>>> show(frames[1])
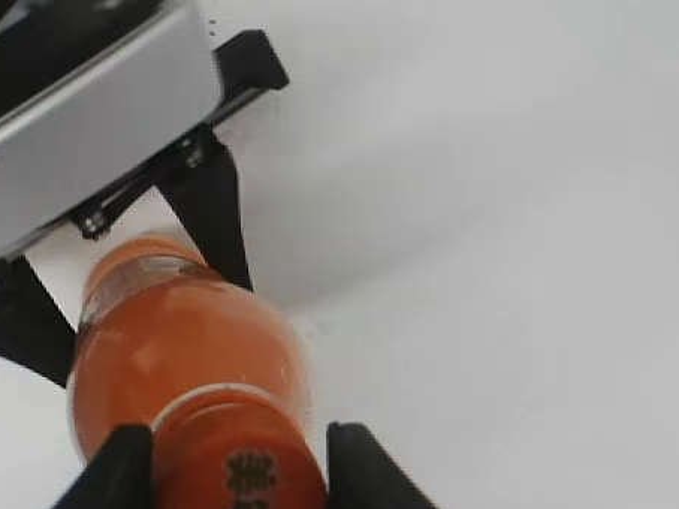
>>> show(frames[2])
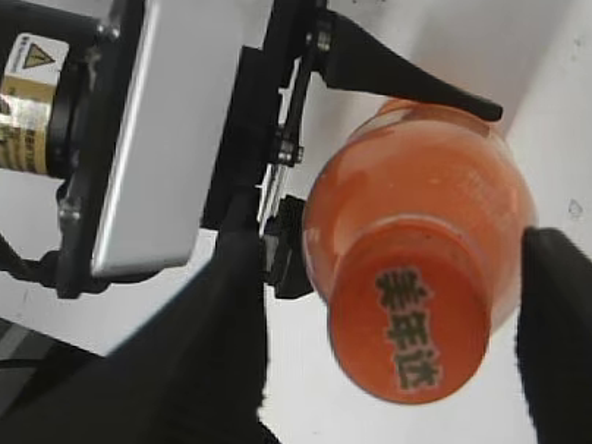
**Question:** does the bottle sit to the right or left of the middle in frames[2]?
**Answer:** Right

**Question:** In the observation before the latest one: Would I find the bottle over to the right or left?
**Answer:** Left

